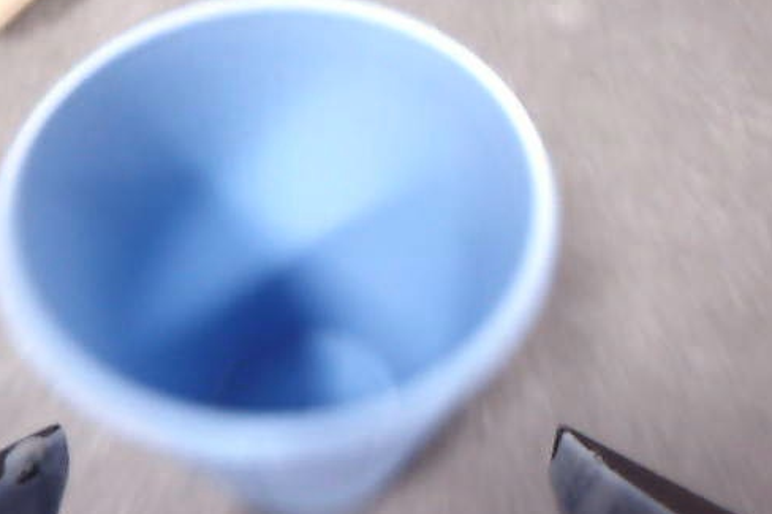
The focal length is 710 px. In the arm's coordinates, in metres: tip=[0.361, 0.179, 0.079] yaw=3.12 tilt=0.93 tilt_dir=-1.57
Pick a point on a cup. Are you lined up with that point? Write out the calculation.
Cup: at (272, 244)
Where the gripper would land if it went straight down: (312, 493)
Gap right in the image ≈ -0.009 m
Gap up in the image ≈ 0.049 m
Image right, in the arm's axes = (cos(yaw), sin(yaw)) = (cos(3.12), sin(3.12)) = (-1.000, 0.022)
Image up, in the arm's axes = (-sin(yaw), cos(yaw)) = (-0.022, -1.000)
Move = gap right · image right + gap up · image up = -0.009 · (-1.000, 0.022) + 0.049 · (-0.022, -1.000) = (0.008, -0.049) m
New position = tip + move = (0.361, 0.179) + (0.008, -0.049) = (0.369, 0.130) m
Length of the move = √(0.008² + (-0.049)²) = 0.050 m
Lined up (within 0.02 m)? 0.050 ≥ 0.02, so no
